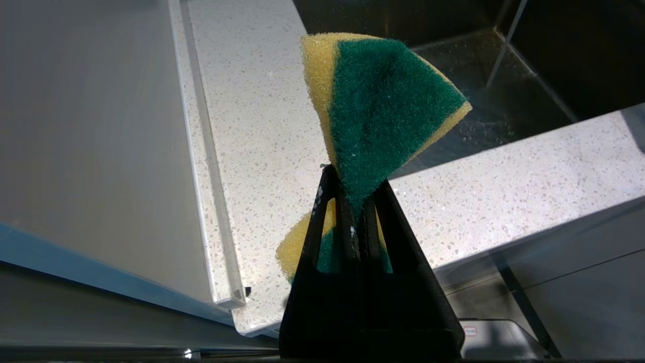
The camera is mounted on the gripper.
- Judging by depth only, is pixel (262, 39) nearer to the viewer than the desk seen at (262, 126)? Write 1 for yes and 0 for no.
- 0
